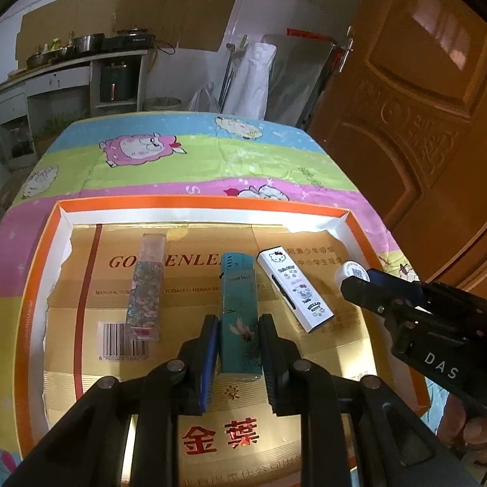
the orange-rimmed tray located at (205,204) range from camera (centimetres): 20
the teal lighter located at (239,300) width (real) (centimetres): 2
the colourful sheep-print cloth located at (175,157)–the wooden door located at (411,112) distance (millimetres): 644
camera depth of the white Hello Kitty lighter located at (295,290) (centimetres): 17
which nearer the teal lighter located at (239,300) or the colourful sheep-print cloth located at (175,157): teal lighter
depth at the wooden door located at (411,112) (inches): 16
